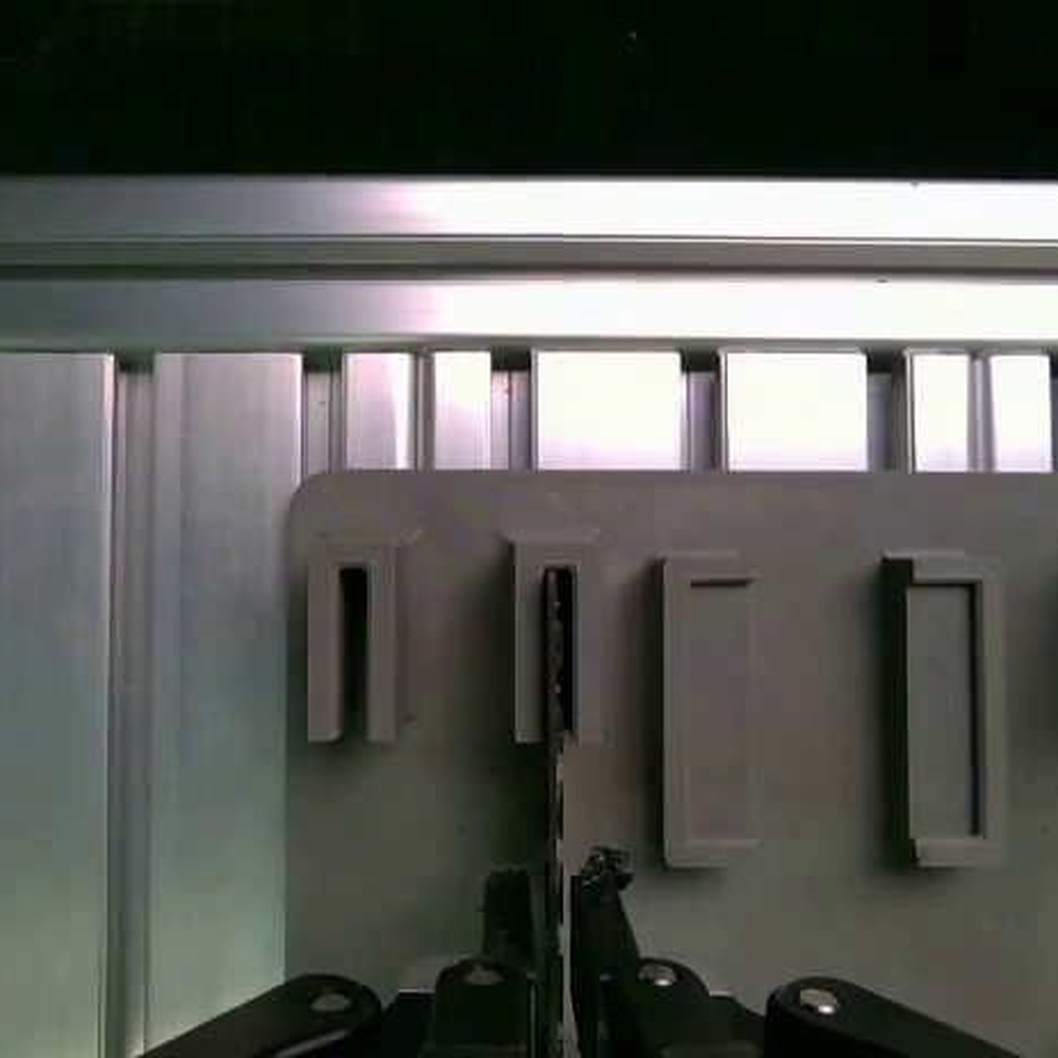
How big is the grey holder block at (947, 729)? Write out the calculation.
Actual size ≈ 5.9 cm
Opposite edges: (942, 553), (951, 865)
Size in the image = sqrt((951 - 942)^2 + (865 - 553)^2) = 312 px
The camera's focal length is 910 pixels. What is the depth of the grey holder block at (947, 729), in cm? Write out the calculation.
Distance = focal length * actual size / size in the image = 910 * 5.9 / 312 = 17.2 cm
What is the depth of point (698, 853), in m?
0.168
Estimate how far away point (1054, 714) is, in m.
0.182
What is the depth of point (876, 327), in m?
0.190
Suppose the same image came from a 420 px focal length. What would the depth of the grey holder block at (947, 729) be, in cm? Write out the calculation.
Distance = focal length * actual size / size in the image = 420 * 5.9 / 312 = 7.9 cm
